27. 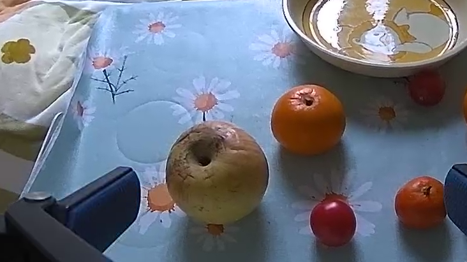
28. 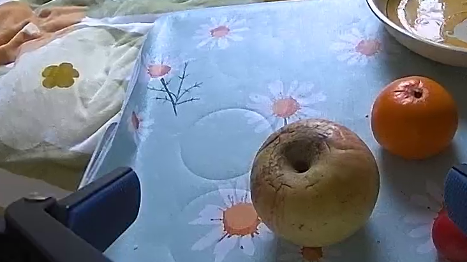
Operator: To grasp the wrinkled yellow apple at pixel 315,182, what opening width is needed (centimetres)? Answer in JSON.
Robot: {"answer_cm": 7.0}
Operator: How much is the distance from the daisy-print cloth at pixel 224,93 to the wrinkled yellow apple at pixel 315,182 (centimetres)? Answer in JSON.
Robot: {"answer_cm": 17.1}
